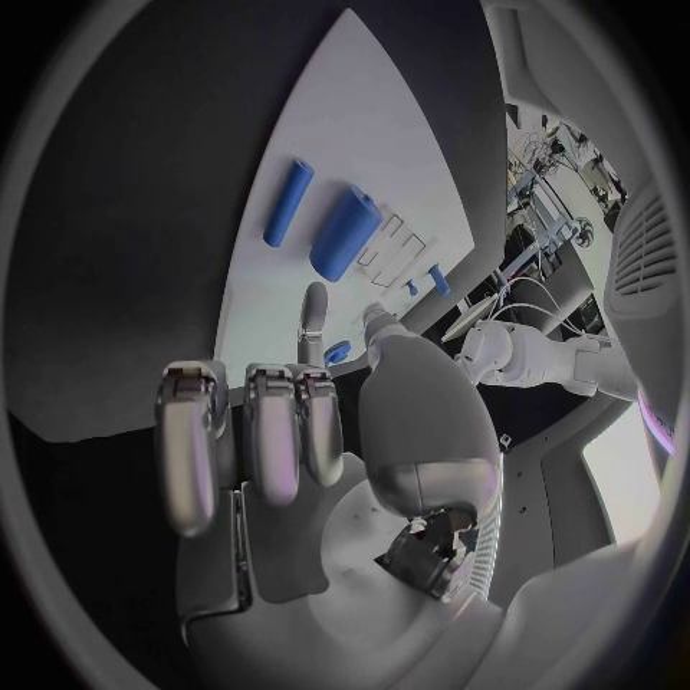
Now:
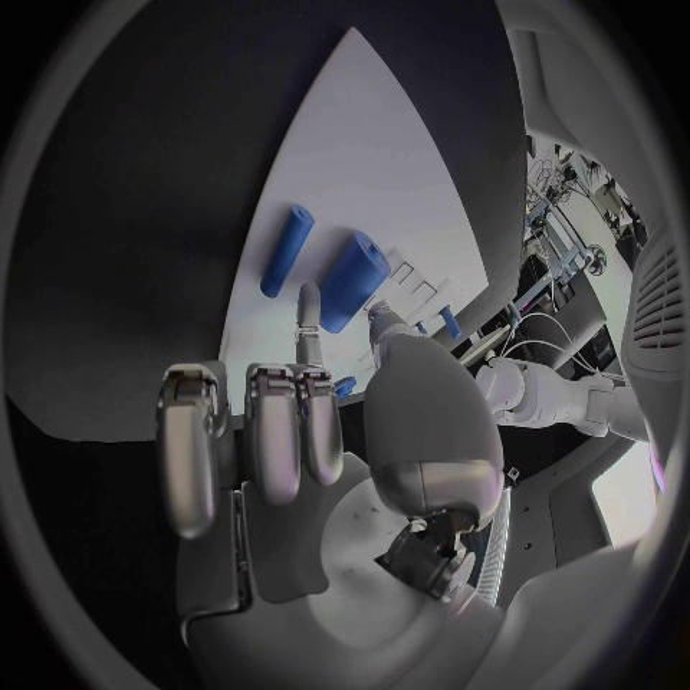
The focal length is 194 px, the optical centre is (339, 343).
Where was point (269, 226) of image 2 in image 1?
[273, 179]
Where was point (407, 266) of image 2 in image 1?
[397, 219]
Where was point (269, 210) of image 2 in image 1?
[273, 162]
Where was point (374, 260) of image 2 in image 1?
[368, 207]
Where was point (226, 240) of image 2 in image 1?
[232, 193]
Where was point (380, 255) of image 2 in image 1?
[373, 205]
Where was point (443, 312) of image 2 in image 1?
[432, 271]
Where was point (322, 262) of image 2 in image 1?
[320, 215]
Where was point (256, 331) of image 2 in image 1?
[257, 286]
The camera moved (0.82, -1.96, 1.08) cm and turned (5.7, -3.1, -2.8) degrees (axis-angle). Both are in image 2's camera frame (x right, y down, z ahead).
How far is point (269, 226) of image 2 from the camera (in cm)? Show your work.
In image 1: (273, 179)
Lens distortion: too large to triangulate
Estimated depth ≈ 9.8 cm
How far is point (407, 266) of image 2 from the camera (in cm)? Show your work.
In image 1: (397, 219)
Lens distortion: too large to triangulate
Estimated depth ≈ 15.7 cm
